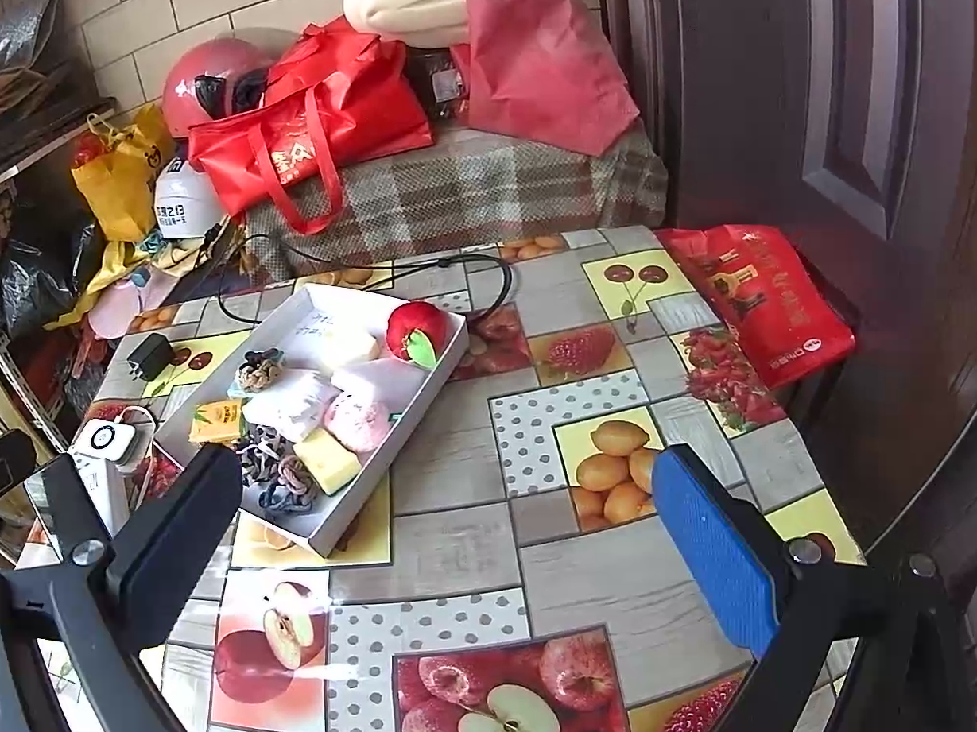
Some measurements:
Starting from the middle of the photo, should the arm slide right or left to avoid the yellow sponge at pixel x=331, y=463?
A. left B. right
B.
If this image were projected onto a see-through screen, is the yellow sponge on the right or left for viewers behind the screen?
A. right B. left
A.
